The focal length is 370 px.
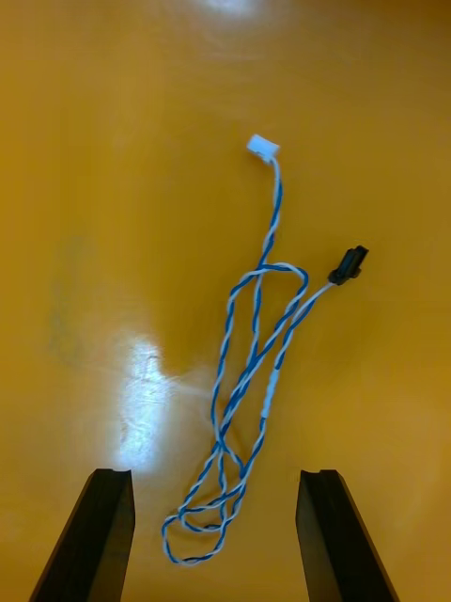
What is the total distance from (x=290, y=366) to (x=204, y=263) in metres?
0.05

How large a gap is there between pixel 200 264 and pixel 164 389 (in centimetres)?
4.9

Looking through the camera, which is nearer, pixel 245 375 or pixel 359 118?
pixel 359 118

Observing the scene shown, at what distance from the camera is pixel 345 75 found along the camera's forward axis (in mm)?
102

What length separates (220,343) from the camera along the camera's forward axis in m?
0.13

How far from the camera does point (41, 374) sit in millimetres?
138

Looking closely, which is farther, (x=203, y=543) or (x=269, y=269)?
(x=203, y=543)

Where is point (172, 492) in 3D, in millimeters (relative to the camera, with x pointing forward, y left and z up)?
(152, 19, -79)

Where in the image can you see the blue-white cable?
[254, 377]

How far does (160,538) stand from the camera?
16.1 cm

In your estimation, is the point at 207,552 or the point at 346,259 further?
the point at 207,552

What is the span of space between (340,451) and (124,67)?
149mm

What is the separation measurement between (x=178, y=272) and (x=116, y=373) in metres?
0.04

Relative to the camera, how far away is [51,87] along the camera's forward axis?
0.11 m

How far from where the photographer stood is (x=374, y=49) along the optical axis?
0.328ft

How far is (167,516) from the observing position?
15.7cm

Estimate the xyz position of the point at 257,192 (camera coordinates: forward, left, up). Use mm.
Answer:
(113, -12, 33)

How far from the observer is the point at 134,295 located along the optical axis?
126 millimetres
